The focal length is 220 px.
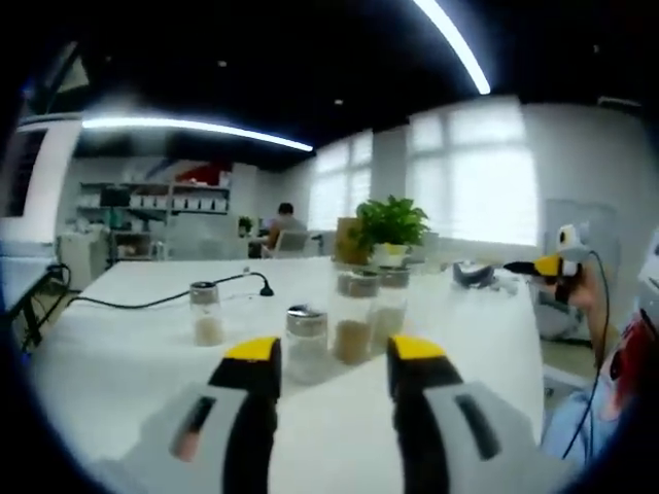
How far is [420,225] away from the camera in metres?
0.982

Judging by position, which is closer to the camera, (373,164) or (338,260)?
(338,260)

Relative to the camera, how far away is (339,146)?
153.10 inches

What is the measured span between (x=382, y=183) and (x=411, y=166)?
0.549 m

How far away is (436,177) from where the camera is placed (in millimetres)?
2443

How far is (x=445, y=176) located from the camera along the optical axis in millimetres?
2342

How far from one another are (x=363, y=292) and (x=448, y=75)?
2.864m

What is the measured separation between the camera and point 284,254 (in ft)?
8.821

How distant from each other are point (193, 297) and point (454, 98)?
326.0cm

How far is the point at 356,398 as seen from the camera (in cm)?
18.8

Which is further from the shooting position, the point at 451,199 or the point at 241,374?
the point at 451,199

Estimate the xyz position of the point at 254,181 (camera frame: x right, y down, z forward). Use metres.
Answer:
(-2.098, -1.638, 5.163)

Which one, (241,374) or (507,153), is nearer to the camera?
(241,374)

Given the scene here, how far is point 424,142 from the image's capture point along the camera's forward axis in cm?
252.6

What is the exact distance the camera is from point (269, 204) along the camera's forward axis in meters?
5.459

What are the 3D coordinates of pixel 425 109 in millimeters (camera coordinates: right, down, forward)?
(1282, -1913, 2413)

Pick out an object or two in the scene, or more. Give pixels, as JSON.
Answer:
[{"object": "black cable", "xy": [131, 307]}]

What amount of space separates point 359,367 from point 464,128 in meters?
2.905
